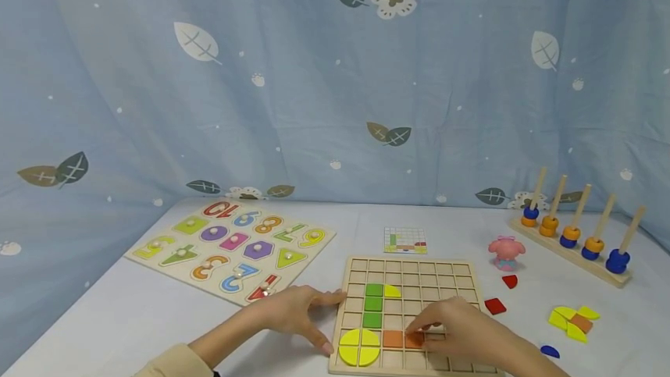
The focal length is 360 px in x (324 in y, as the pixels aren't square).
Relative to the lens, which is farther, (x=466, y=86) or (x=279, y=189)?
(x=279, y=189)

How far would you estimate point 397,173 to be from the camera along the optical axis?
0.761m

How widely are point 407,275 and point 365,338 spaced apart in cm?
14.2

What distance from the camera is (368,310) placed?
0.553 m

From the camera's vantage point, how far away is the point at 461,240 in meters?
0.688

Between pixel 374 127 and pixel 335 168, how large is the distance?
0.133 metres

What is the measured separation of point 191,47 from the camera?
24.81 inches

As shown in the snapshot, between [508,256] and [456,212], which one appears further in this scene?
[456,212]

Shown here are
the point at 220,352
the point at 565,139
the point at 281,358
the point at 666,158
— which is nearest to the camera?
the point at 220,352

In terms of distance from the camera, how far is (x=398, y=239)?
0.700 m

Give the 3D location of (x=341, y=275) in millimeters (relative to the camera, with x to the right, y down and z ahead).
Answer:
(12, 159, 618)

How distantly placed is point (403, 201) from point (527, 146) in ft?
0.958

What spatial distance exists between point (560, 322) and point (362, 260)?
31.9 cm

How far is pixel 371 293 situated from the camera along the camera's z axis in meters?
0.580

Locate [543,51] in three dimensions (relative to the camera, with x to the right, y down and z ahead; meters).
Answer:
(0.369, -0.269, 0.580)

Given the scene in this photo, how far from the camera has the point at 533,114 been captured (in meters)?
0.651

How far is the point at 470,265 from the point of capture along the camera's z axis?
62.5cm

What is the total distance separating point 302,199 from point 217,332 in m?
0.436

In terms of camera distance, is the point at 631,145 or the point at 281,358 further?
the point at 631,145

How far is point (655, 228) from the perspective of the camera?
2.143ft

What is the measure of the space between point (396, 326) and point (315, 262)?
19.0cm

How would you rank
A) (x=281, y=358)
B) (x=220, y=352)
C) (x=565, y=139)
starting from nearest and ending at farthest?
(x=220, y=352), (x=281, y=358), (x=565, y=139)

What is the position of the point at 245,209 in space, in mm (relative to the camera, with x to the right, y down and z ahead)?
(-186, 47, 802)
